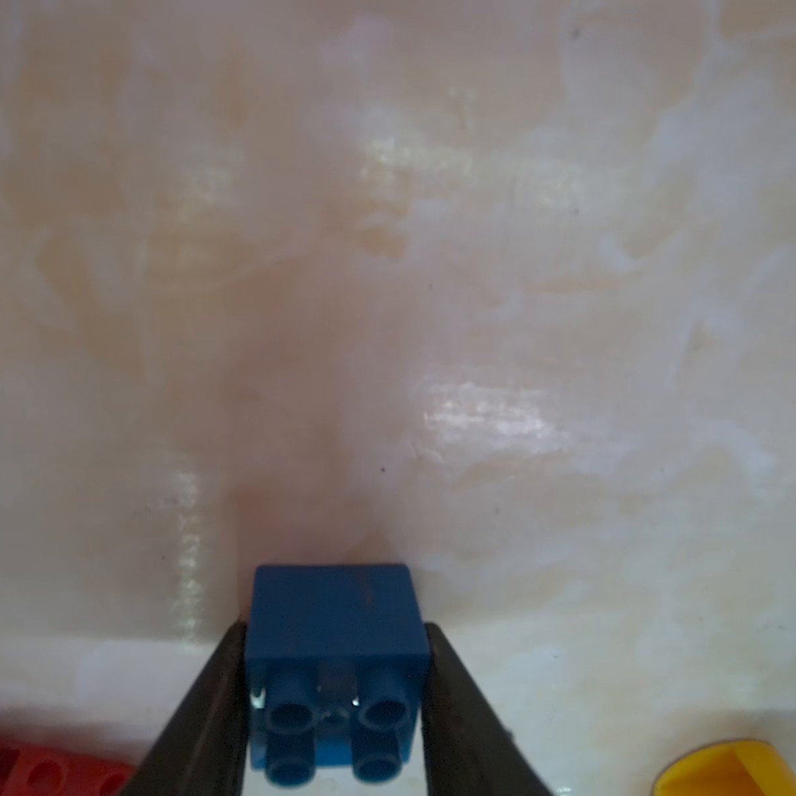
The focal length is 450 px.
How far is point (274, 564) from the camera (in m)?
0.092
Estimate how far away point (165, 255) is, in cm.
6.6
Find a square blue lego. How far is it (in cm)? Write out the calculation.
Position in the image: (337, 642)
Edge pixels: (247, 676), (425, 675)
Size in pixels = √((425 − 247)² + (676 − 675)²) = 178 px
True size ≈ 3.1 cm
Depth = focal length × true size / size in pixels = 450 × 3.1 / 178 = 7.8 cm
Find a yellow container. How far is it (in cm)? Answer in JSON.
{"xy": [735, 767], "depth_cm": 12.7}
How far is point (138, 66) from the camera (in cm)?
5.6
